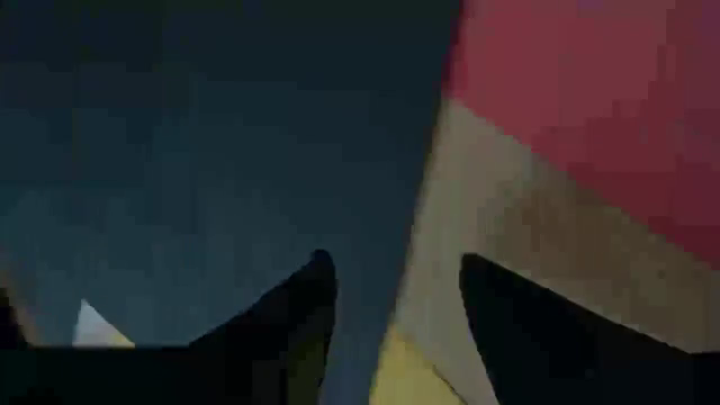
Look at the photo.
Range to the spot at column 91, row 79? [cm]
23.2 cm

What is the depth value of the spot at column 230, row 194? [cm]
17.6 cm

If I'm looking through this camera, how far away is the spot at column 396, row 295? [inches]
5.3 in

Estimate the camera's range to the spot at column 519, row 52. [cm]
10.7 cm

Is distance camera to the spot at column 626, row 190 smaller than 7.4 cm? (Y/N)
N

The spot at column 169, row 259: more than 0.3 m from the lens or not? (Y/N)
N

